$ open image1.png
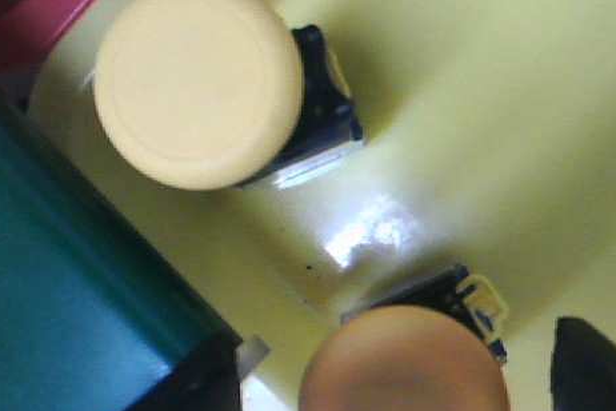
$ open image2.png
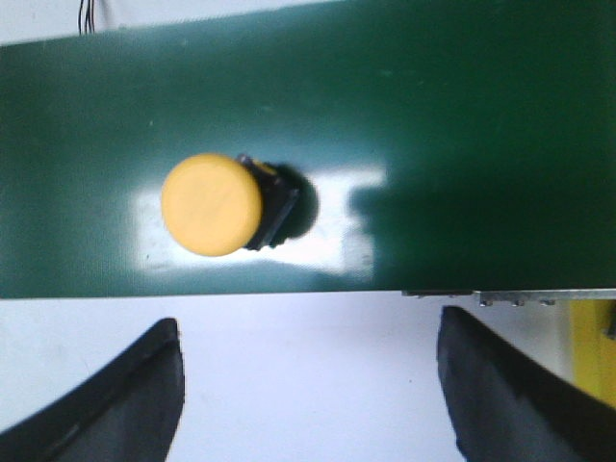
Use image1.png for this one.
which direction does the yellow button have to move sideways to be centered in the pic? left
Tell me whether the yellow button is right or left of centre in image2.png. left
